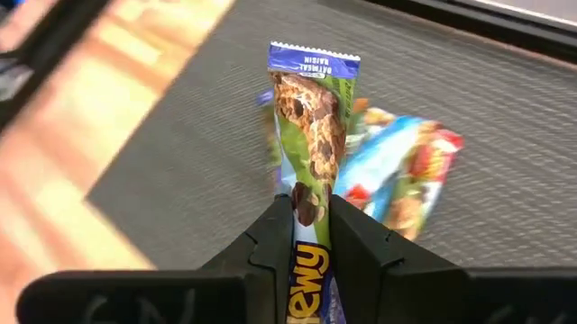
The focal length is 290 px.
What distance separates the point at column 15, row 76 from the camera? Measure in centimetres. 40.5 cm
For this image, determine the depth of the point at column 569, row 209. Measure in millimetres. 216 mm
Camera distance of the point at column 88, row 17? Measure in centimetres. 43.7 cm
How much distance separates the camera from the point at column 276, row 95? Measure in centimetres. 11.9 cm
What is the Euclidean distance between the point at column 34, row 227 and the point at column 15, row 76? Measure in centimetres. 21.9 cm
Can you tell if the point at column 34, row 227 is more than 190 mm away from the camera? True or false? True
